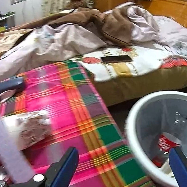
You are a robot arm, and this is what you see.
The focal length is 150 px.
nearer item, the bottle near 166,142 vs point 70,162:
point 70,162
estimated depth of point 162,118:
344 millimetres
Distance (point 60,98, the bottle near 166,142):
273 millimetres
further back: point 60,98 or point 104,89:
point 104,89
